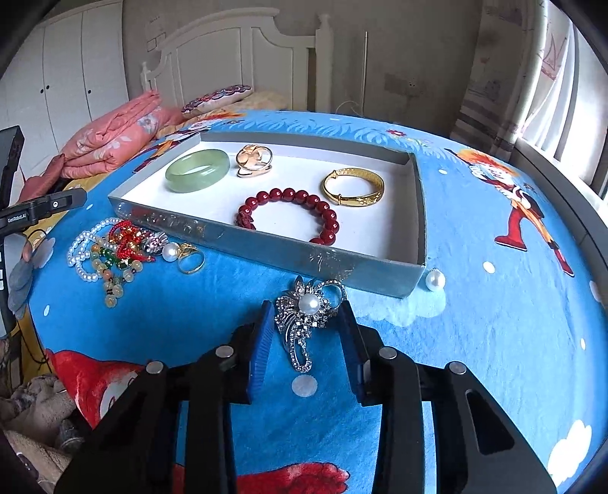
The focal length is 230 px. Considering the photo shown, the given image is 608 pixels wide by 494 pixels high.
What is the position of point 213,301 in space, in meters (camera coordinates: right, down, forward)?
(-0.057, 0.031, 0.136)

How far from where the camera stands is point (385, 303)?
134 mm

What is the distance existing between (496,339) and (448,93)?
115.2 centimetres

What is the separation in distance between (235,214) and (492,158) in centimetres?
51.7

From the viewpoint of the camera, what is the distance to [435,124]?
2.915 feet

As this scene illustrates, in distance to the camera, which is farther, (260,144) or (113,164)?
(113,164)

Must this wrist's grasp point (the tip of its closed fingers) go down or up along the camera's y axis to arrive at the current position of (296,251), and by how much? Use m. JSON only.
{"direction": "up", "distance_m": 0.036}

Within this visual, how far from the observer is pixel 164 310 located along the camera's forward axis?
12.9 centimetres

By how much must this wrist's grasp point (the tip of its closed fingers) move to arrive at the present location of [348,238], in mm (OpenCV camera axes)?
(30, -46, 41)

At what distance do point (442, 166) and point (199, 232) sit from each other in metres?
0.319

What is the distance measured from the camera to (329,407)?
9.4 centimetres

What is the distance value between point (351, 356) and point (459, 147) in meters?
0.476

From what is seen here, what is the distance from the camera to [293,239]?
0.129m

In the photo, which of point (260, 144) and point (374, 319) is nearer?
point (374, 319)

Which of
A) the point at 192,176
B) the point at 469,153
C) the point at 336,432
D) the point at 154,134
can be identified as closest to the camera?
the point at 336,432

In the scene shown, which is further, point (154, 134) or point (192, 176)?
point (154, 134)

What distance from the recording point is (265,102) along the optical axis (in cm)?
95.6

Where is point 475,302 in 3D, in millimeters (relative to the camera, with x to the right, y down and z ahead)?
(119, 36, 130)

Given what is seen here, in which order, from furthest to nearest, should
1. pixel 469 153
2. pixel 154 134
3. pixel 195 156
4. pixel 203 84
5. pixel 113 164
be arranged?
pixel 203 84, pixel 154 134, pixel 113 164, pixel 469 153, pixel 195 156

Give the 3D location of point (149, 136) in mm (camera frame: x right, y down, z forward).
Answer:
(-807, -591, 900)

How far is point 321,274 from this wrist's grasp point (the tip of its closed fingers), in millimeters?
27

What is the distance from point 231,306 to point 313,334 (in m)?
0.052

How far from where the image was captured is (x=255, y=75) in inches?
39.48

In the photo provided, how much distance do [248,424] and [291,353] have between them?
0.044m

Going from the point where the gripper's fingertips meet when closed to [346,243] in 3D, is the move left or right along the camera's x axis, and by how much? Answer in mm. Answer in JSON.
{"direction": "right", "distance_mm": 28}

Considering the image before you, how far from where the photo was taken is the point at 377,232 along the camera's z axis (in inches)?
6.89

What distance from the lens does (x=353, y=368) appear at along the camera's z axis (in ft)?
0.254
